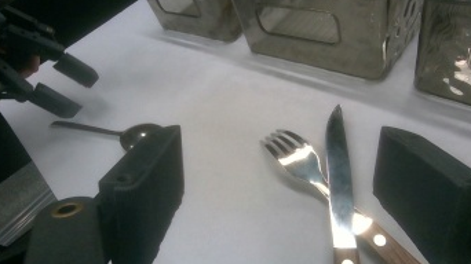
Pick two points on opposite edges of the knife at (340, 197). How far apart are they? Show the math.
Actual span: about 1.3 cm
Opposite edges: (329, 199), (351, 197)
Apparent span = sqrt((351 - 329)^2 + (199 - 197)^2) = 22 px
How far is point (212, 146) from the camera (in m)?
0.254
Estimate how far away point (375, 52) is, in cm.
22.6
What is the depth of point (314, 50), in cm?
26.3
